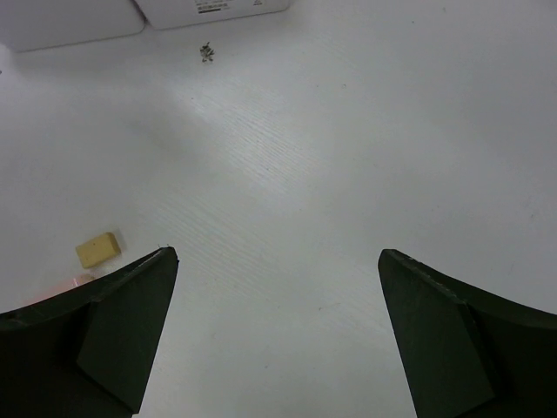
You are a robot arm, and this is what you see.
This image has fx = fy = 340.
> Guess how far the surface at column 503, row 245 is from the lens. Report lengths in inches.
12.1in
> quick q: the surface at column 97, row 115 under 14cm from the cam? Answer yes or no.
No
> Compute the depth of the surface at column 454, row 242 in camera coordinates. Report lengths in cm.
30.8cm
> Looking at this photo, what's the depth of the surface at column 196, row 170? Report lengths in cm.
32.4cm
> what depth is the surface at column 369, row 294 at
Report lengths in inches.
12.0in
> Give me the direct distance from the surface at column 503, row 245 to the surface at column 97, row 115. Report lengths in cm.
40.2cm
